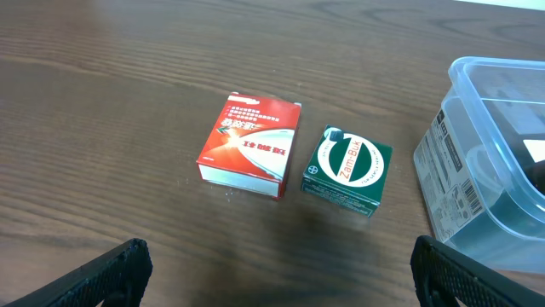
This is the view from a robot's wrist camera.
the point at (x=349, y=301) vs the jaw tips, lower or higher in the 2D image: Lower.
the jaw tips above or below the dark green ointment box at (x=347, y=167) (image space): Below.
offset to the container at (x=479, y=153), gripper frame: 12.2 cm to the right, 0.2 cm up, 7.5 cm forward.
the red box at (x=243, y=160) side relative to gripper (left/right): Left.
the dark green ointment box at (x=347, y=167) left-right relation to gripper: Right.
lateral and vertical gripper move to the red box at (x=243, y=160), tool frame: 2.5 cm to the left, 3.1 cm down.
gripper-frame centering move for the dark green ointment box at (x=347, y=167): 6.0 cm to the right, 3.7 cm down.
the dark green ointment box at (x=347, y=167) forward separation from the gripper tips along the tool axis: 12.8 cm.
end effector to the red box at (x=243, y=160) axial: 12.7 cm.
